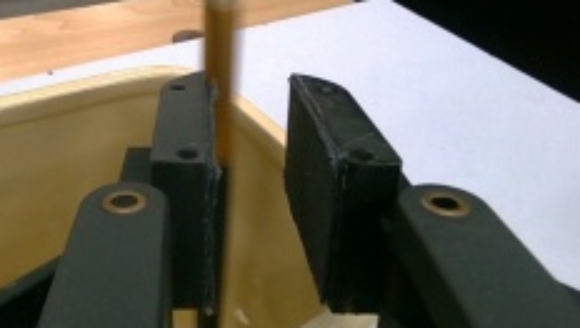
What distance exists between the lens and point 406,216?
0.244ft

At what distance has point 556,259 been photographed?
0.333 metres

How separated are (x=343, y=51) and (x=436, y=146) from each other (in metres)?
0.118

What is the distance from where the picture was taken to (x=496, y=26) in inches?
42.08

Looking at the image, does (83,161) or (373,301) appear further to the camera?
(83,161)

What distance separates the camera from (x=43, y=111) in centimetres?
11.9

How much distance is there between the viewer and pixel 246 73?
38.0cm

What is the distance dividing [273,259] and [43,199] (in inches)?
2.46

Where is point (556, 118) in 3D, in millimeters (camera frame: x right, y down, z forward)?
(210, -38, 475)

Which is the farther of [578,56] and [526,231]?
[578,56]

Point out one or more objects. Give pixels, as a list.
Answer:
- stick (223, 66)

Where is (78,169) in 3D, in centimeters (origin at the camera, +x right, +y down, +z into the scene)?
(-5.6, 0.2, 13.8)

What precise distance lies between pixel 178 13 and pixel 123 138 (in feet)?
1.126

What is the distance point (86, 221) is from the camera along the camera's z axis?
2.58 inches

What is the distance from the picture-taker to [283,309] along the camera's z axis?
150 mm

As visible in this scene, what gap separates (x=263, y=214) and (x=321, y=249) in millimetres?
54

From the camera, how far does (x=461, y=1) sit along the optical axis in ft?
3.604

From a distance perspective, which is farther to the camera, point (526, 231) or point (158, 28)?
point (158, 28)
